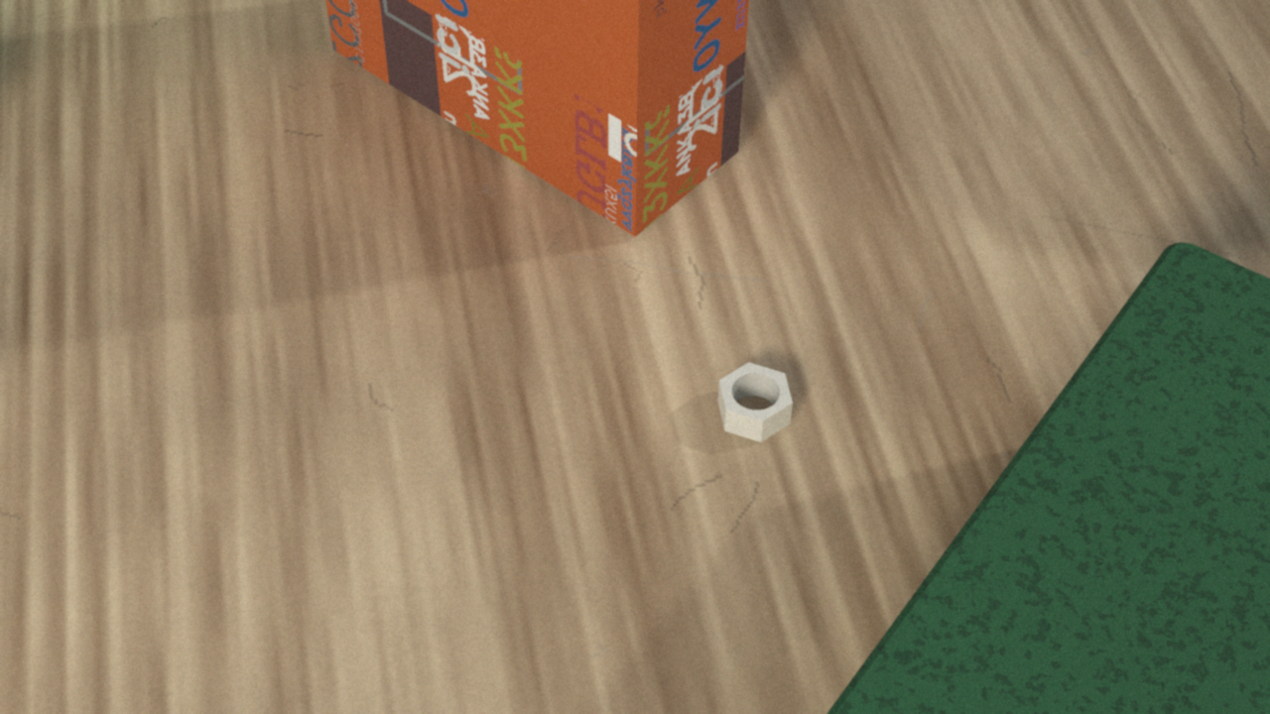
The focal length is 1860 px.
Tell me how far into the scene pixel <855, 647> sits, measured from the camera. (Unit: centimetres) 24.5 centimeters
Any idea how far the nut near <758, 386> is from pixel <387, 28> in centimetres? 9.0 centimeters
Can you tell me whether pixel <260, 663> or pixel <387, 28> is closer to the camera? Pixel <260, 663>
